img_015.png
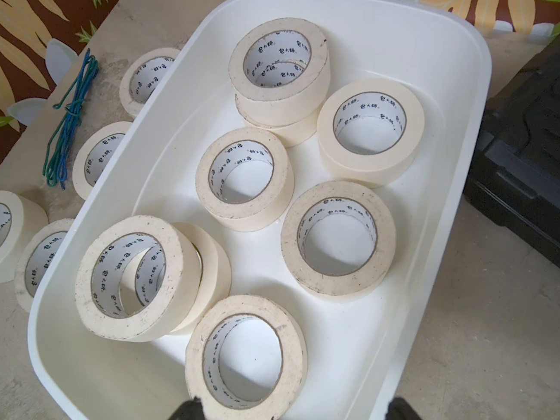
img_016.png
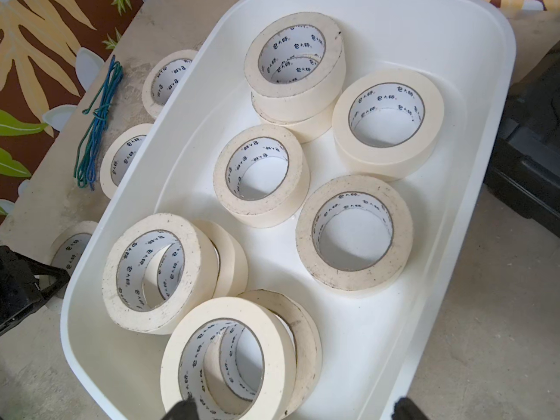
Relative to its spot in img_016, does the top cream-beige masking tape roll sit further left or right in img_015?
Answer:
right
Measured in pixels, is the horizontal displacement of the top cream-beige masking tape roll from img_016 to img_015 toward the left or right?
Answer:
right
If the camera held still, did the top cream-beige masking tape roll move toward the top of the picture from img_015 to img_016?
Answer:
no
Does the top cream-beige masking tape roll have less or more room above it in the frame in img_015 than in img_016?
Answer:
less
